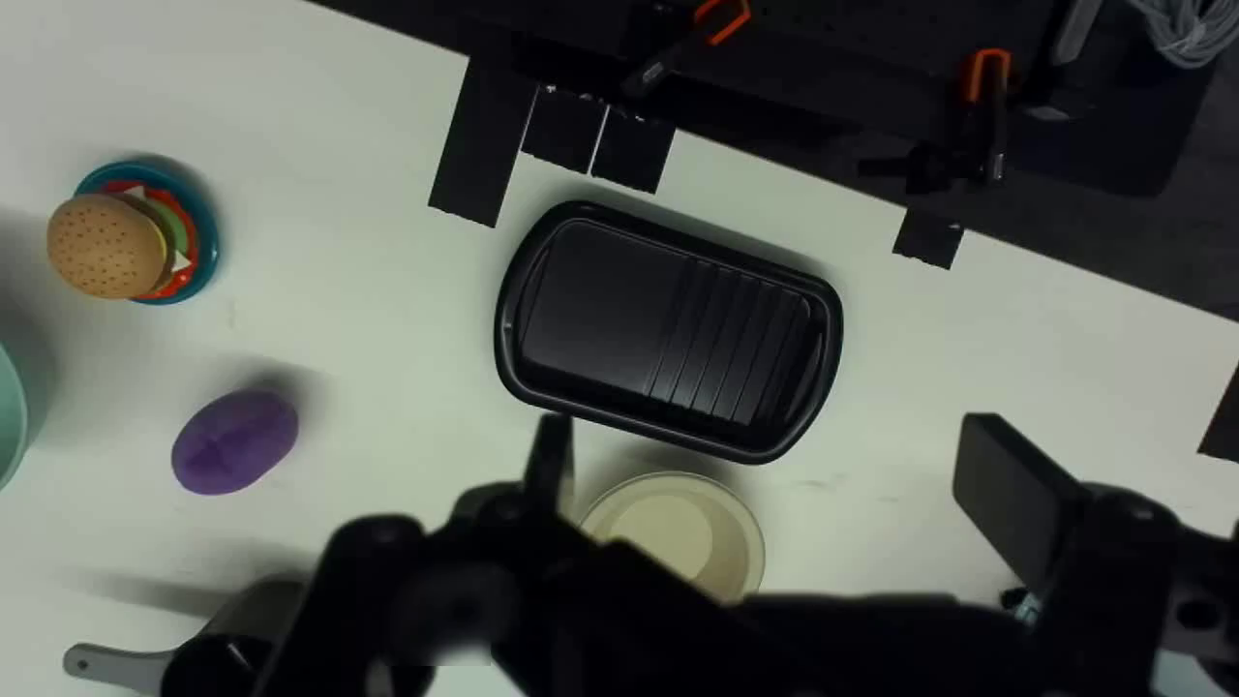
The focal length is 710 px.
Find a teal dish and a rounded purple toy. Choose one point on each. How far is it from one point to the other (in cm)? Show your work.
Teal dish: pixel (131, 170), depth ≈ 47.5 cm
Rounded purple toy: pixel (238, 437), depth ≈ 47.6 cm
Difference in the image plane ≈ 19.2 cm
Depth difference = 47.6 - 47.5 = 0.1 cm
Straight-line distance = sqrt(difference in the image plane^2 + depth difference^2) = sqrt(19.2^2 + 0.1^2) = 19.2 cm
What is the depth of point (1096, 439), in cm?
60.3
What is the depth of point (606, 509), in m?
0.562
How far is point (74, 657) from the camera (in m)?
0.512
